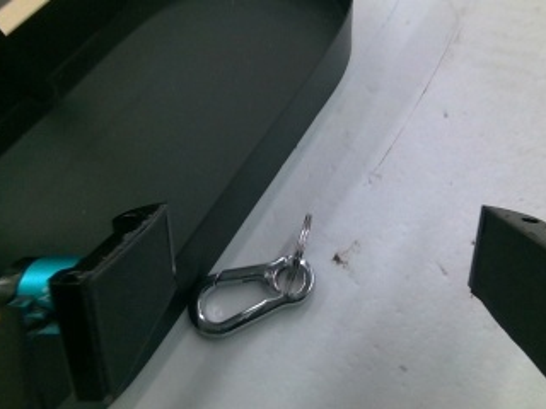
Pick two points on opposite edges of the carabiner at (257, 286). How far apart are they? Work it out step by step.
Real span ≈ 4.7 cm
Edge pixels: (195, 324), (303, 259)
Span in the image = √((303 − 195)² + (324 − 259)²) = 126 px
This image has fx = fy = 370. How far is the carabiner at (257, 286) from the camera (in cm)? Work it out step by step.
Distance = focal length × real span / span in the image = 370 × 4.7 / 126 = 13.8 cm
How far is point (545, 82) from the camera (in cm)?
17.2
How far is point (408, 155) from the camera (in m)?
0.162
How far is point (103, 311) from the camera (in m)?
0.066
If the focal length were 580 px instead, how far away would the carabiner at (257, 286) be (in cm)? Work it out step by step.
Distance = focal length × real span / span in the image = 580 × 4.7 / 126 = 21.6 cm
